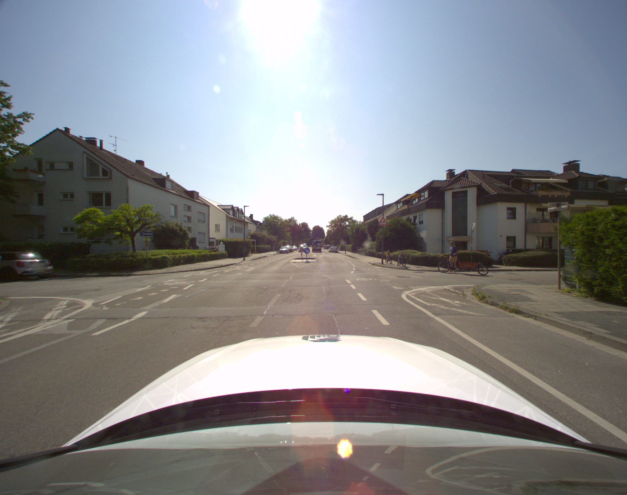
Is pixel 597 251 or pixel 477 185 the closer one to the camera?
pixel 597 251

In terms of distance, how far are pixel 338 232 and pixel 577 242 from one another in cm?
6440

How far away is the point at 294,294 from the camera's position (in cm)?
734

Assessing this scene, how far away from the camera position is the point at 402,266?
54.4 ft

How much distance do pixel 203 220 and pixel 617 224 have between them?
37.8 metres

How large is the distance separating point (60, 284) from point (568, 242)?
19400 mm

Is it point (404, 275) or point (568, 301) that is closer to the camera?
point (568, 301)

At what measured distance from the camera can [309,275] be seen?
1183 centimetres

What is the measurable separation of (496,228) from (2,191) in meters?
43.0

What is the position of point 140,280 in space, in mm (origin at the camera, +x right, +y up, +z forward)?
(-8538, -1612, 11292)

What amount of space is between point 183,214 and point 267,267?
62.8ft

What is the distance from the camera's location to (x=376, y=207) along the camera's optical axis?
50.9m

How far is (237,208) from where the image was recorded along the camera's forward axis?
4938 cm

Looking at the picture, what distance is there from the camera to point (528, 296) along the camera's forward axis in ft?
21.9

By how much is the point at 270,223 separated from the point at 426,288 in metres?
63.3

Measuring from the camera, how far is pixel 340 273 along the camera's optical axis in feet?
41.7

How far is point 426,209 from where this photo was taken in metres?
26.8

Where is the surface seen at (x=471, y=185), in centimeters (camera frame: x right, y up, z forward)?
(1590, 620, 2431)

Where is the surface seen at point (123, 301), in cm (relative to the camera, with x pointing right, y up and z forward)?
(-549, -156, 664)

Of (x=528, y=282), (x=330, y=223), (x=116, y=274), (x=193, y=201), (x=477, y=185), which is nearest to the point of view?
(x=528, y=282)

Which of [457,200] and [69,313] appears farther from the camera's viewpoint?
[457,200]

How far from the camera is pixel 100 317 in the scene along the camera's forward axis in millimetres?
5179

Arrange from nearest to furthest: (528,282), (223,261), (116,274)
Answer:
1. (528,282)
2. (116,274)
3. (223,261)
